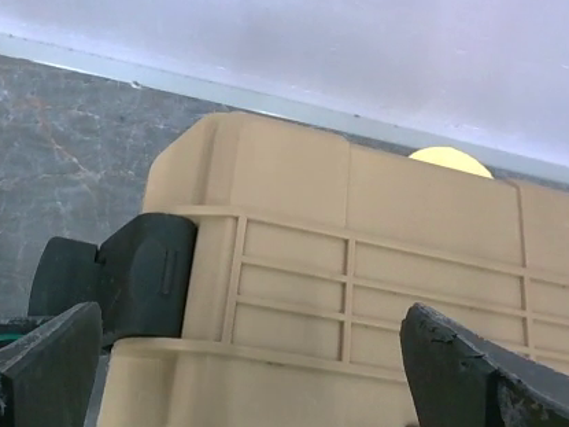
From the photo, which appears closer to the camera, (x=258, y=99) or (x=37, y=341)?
(x=37, y=341)

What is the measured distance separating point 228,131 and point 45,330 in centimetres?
13.6

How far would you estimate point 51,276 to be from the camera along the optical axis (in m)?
0.247

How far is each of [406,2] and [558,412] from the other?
1.360 feet

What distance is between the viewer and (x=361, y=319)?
21.5 cm

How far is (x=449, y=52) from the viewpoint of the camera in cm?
48.2

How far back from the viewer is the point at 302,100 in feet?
1.760

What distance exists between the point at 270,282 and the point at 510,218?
4.92 inches

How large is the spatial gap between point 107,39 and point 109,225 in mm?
178

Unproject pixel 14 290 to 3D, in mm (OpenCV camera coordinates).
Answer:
(-201, 57, 385)

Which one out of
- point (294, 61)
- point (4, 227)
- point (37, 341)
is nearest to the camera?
point (37, 341)

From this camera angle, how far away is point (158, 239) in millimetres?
220

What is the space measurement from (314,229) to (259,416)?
0.258 ft

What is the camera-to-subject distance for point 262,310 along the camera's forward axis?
20.6 cm

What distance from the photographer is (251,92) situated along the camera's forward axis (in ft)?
1.717

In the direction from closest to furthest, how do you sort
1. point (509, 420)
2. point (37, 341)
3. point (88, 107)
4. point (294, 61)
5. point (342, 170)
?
point (509, 420) → point (37, 341) → point (342, 170) → point (88, 107) → point (294, 61)

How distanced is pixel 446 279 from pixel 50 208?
31.7 cm

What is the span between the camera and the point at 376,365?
210 millimetres

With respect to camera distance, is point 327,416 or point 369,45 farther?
point 369,45

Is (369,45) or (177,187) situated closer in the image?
(177,187)

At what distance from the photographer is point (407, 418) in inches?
8.04

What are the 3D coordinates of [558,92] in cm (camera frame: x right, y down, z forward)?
(25.3, -11.1, 51.7)

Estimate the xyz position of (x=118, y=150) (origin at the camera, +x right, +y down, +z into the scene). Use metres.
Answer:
(-0.142, -0.053, 0.456)
